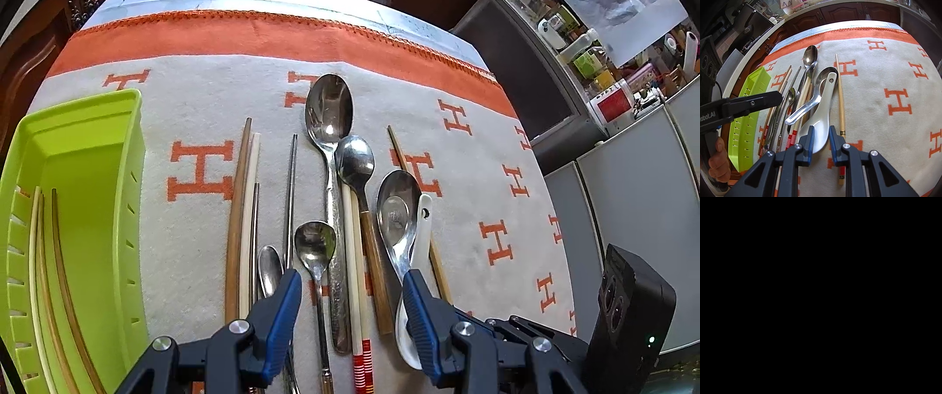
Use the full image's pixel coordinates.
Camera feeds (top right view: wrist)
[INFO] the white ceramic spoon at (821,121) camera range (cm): 12.9
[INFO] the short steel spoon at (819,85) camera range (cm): 15.9
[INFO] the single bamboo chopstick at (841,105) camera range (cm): 13.4
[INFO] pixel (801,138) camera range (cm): 9.9
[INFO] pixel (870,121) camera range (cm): 11.4
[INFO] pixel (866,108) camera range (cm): 12.3
